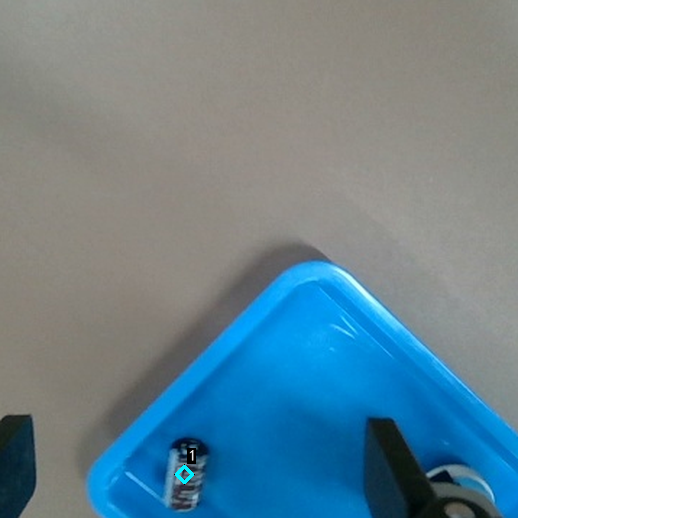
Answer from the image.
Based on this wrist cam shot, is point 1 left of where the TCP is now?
Yep.

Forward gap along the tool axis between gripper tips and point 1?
0.243 metres.

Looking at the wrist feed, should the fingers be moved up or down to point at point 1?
Down.

